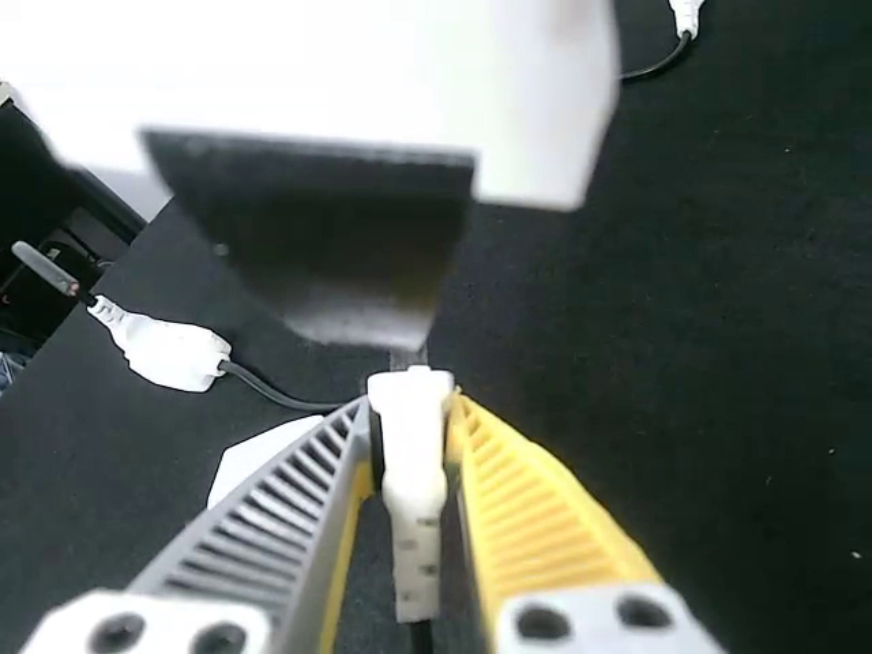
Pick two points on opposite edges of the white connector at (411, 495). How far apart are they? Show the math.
Actual size ~ 4.5 cm
Edge pixels: (411, 367), (411, 621)
Size in pixels = 621 - 367 = 254 px
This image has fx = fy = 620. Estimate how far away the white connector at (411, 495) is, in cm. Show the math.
Depth = focal length * actual size / size in pixels = 620 * 4.5 / 254 = 11.0 cm
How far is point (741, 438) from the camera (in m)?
0.183
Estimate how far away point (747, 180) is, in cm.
23.8
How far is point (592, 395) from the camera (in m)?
0.214
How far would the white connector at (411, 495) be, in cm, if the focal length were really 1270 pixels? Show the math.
Depth = focal length * actual size / size in pixels = 1270 * 4.5 / 254 = 22.5 cm
